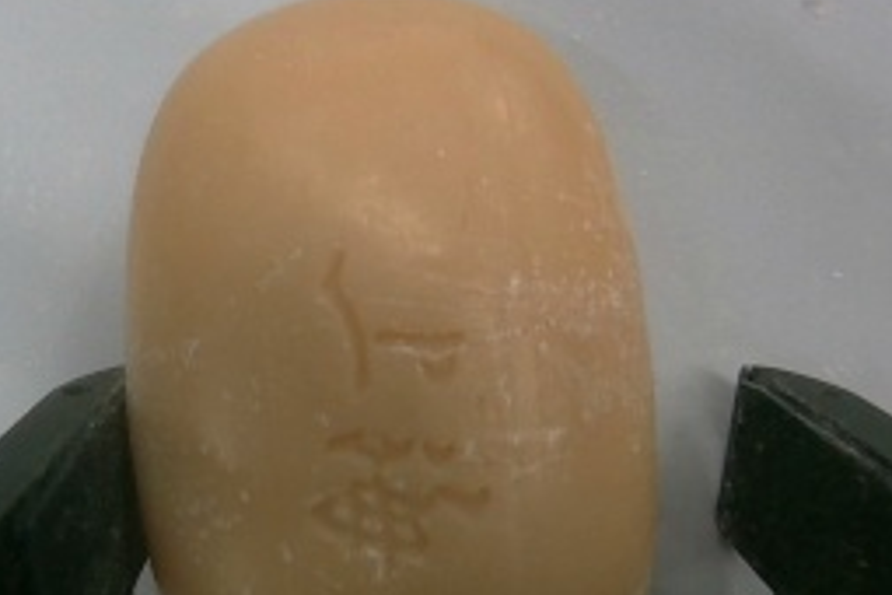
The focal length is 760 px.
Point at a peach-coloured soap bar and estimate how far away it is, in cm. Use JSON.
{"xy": [393, 393], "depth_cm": 6.3}
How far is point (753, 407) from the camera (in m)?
0.081
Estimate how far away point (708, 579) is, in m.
0.098
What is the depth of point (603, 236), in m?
0.068
